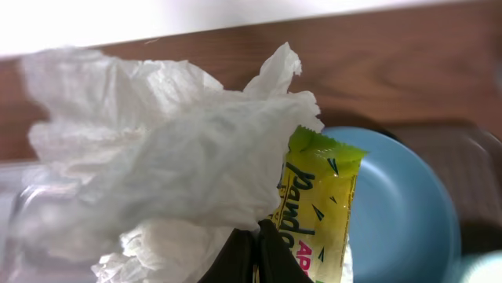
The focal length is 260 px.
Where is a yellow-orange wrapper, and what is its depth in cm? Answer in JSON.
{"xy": [311, 216], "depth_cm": 9.2}
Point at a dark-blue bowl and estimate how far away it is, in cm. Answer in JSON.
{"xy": [405, 230], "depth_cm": 29.4}
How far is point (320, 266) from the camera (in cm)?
9.0
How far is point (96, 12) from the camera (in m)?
0.323
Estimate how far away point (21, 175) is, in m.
0.336
